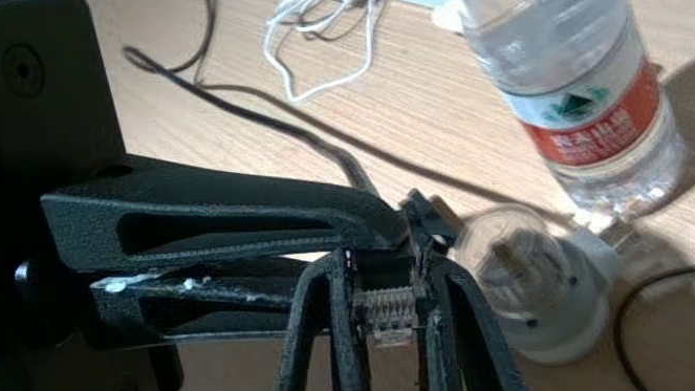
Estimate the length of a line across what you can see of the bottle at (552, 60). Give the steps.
True size ≈ 6.1 cm
Edges: (494, 83), (637, 27)
Apparent size = √((637 - 494)² + (83 - 27)²) = 154 px
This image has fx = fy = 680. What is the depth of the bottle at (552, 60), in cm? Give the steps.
Distance = focal length × true size / apparent size = 680 × 6.1 / 154 = 26.9 cm
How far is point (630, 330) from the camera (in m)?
0.340
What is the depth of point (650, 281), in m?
0.344
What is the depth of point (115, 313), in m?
0.159
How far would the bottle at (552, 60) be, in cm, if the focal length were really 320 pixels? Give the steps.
Distance = focal length × true size / apparent size = 320 × 6.1 / 154 = 12.7 cm
